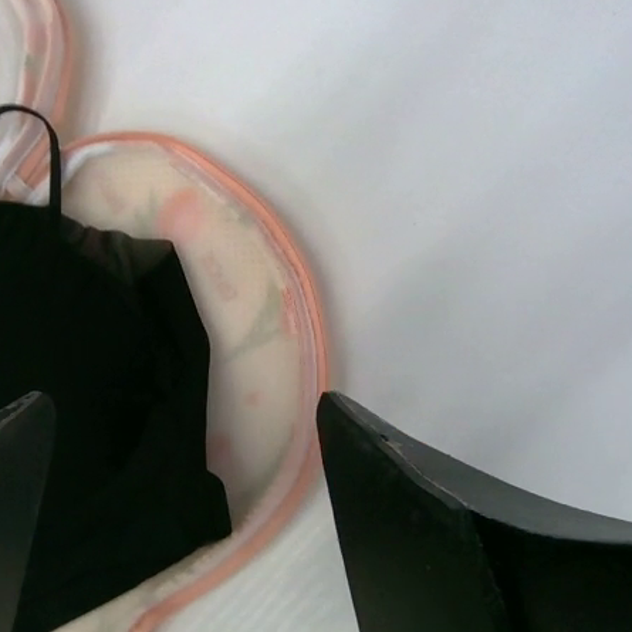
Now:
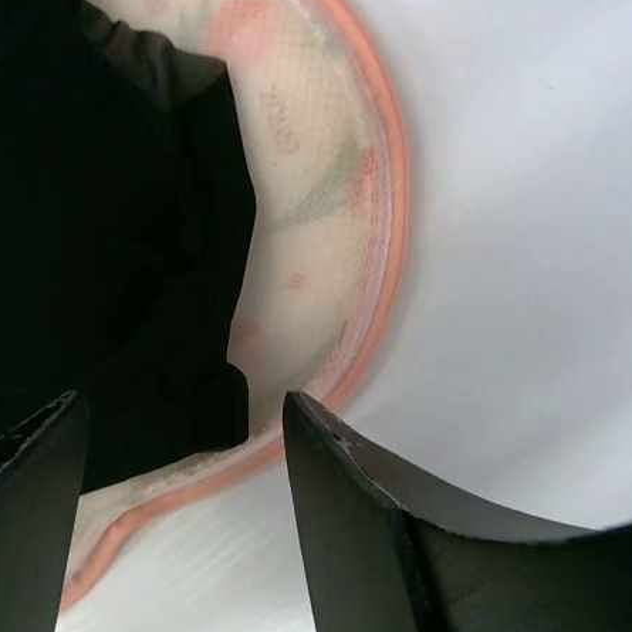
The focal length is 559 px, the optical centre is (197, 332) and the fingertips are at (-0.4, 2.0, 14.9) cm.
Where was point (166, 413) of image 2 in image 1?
[163, 521]
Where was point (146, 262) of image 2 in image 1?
[131, 400]
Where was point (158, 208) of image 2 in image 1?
[134, 357]
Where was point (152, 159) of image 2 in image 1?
[125, 321]
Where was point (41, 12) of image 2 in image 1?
[33, 229]
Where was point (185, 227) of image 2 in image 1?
[157, 369]
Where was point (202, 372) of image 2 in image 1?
[186, 481]
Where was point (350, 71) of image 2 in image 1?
[262, 235]
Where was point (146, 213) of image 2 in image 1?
[126, 363]
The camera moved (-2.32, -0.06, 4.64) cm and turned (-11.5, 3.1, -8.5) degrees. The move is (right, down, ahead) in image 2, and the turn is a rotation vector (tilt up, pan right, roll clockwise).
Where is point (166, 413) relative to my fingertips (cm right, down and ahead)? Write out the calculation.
Match in image 1: (163, 521)
Lens distortion: small
With the camera's turn undone = (163, 521) rotated by (11.5, -3.1, 8.5) degrees = (116, 395)
Parallax in x = 116 - 166 = -50 px
Pixels from centre = 116 - 197 = -81 px
Depth = (focal length * move right - pixels from centre * move ahead) / parallax = (559 * (-2.32) - (-81) * 4.64) / (-50) = (-1296.88 - (-375.84)) / (-50) = -921.04 / (-50) = 18.4 cm
Right of the camera = (x - centre x) * depth / focal length = (166 - 197) * 18.4 / 559 = -1.0 cm
Down from the camera = (y - centre y) * depth / focal length = (413 - 332) * 18.4 / 559 = 2.7 cm
From the fingertips = (right, down, depth) - fingertips = (-1.0, 2.7, 18.4) - (-0.4, 2.0, 14.9) = (-0.6, 0.7, 3.5) cm
Between the fingers? no
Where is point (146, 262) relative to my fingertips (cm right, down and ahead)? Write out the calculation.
Match in image 1: (131, 400)
Lens distortion: small
With the camera's turn undone = (131, 400) rotated by (11.5, -3.1, 8.5) degrees = (99, 275)
Parallax in x = 99 - 146 = -47 px
Pixels from centre = 99 - 197 = -98 px
Depth = (focal length * move right - pixels from centre * move ahead) / parallax = (559 * (-2.32) - (-98) * 4.64) / (-47) = (-1296.88 - (-454.72)) / (-47) = -842.16 / (-47) = 17.9 cm
Right of the camera = (x - centre x) * depth / focal length = (146 - 197) * 17.9 / 559 = -1.6 cm
Down from the camera = (y - centre y) * depth / focal length = (262 - 332) * 17.9 / 559 = -2.2 cm
From the fingertips = (right, down, depth) - fingertips = (-1.6, -2.2, 17.9) - (-0.4, 2.0, 14.9) = (-1.2, -4.2, 3.0) cm
Between the fingers? no
